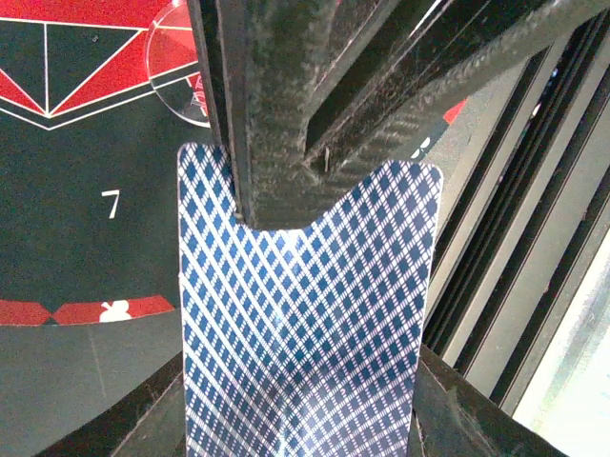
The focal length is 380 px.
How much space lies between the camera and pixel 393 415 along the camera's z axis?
82 millimetres

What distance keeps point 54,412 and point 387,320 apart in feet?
0.630

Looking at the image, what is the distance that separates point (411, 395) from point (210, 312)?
4.6 cm

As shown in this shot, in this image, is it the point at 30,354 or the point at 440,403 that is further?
the point at 30,354

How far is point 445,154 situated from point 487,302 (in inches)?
3.45

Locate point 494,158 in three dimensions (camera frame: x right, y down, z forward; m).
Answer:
(0.105, -0.041, 0.208)

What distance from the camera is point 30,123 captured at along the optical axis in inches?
6.77

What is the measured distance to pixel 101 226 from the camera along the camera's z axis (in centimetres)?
17.9

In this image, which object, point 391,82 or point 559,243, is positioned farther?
point 559,243

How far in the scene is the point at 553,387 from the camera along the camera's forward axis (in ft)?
0.721

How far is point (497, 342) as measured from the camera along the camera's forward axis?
21.4 centimetres

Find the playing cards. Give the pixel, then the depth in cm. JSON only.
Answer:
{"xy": [305, 314], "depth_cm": 7.9}

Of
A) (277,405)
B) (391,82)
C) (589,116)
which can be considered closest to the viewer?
(391,82)

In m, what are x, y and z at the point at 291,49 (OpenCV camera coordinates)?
(-0.002, -0.022, 0.044)

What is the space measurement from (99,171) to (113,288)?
0.057m

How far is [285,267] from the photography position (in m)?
0.076

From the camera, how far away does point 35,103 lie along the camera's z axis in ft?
0.563

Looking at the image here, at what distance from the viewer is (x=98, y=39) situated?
0.173 meters
